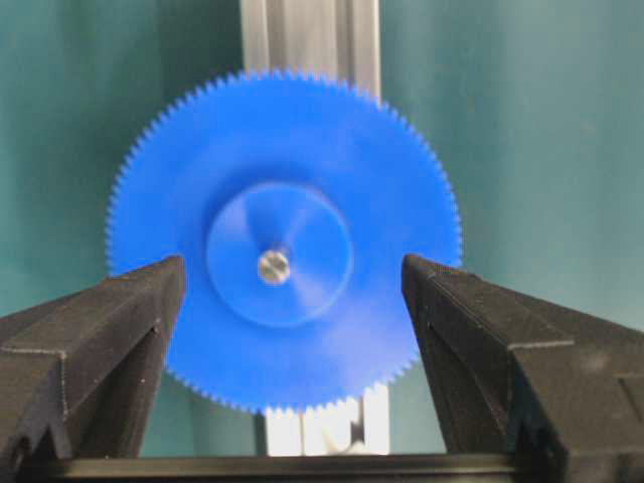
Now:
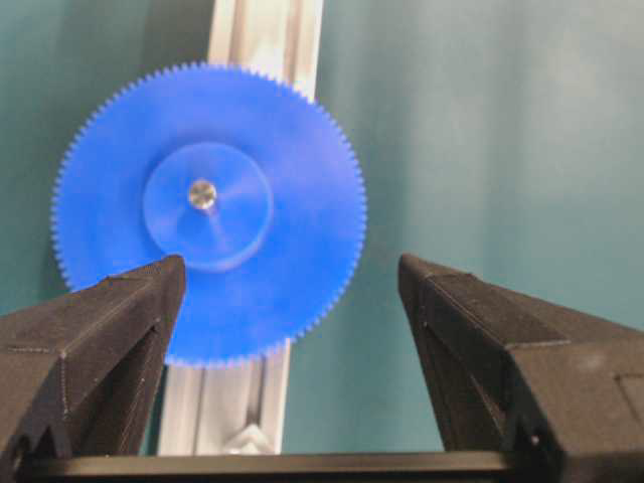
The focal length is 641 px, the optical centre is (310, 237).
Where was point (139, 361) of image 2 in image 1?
on the gripper
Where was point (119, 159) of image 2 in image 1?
[171, 207]
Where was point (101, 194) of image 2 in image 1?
[159, 249]
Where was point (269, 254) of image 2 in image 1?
[351, 300]
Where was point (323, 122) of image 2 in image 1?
[403, 138]
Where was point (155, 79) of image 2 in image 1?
[195, 102]
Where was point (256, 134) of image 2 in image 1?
[324, 162]
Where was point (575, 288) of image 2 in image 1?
out of view
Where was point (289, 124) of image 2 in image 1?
[362, 145]
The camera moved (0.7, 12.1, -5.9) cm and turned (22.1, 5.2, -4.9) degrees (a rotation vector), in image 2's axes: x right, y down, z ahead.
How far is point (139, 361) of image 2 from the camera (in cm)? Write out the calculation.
Same point in image 1: it moves with the camera, so can't triangulate
Depth: about 13.9 cm
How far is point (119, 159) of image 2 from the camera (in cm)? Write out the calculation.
Same point in image 1: (171, 207)
Lens distortion: small
With the camera's turn undone = (171, 207) rotated by (-22.1, -5.2, 4.9) degrees = (90, 449)
Shift in y = 449 - 159 = 290 px
Pixels from centre = 449 - 237 = 212 px
Depth = (focal length * move down - pixels from centre * move ahead) / shift = (641 * 12.1 - 212 * (-5.9)) / 290 = (7756.1 - (-1250.8)) / 290 = 9006.9 / 290 = 31.1 cm
